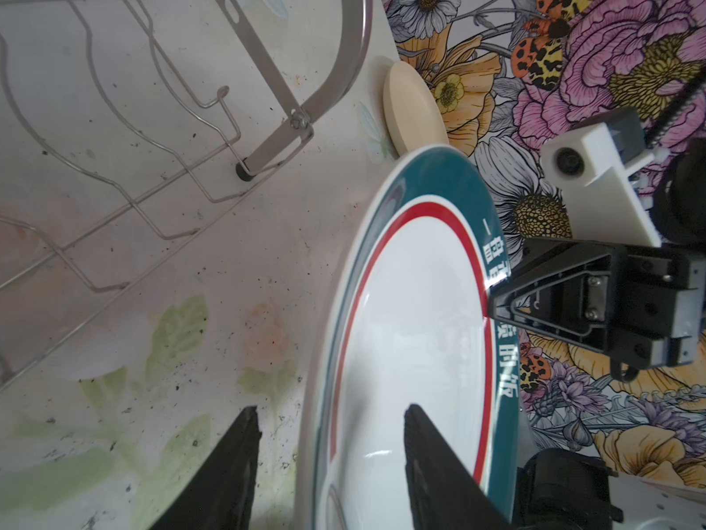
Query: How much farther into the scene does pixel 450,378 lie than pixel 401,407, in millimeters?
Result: 44
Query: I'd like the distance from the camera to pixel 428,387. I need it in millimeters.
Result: 157
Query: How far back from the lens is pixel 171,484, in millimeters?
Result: 165
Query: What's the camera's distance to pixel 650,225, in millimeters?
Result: 204
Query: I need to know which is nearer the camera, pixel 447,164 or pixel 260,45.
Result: pixel 447,164
